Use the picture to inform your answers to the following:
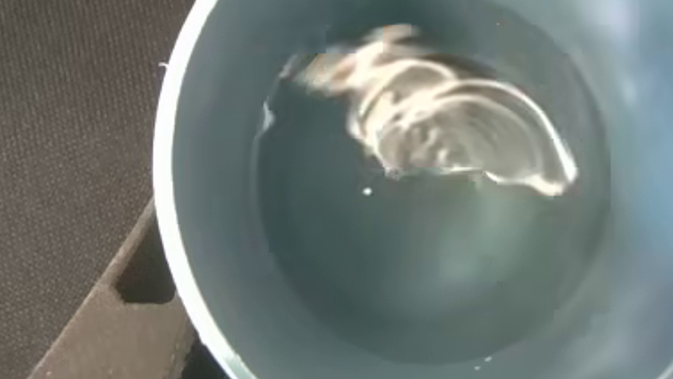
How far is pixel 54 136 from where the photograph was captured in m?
0.178

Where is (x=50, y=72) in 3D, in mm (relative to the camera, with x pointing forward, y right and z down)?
(179, -86, -36)

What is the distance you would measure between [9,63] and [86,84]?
25mm

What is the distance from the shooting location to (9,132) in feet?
0.590

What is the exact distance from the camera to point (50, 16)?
180 millimetres

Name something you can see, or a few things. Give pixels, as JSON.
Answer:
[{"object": "teal cup", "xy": [650, 342]}]

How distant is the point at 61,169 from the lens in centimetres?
17.8

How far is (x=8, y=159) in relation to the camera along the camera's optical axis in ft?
0.590

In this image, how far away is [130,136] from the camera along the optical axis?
0.176 m

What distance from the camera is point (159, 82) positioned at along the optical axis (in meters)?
0.176

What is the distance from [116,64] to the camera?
177 mm

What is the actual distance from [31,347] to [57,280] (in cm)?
2.1

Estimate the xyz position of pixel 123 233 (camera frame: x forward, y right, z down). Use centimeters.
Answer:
(17.6, -6.2, 1.3)

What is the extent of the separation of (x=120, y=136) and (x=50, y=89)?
0.086 ft
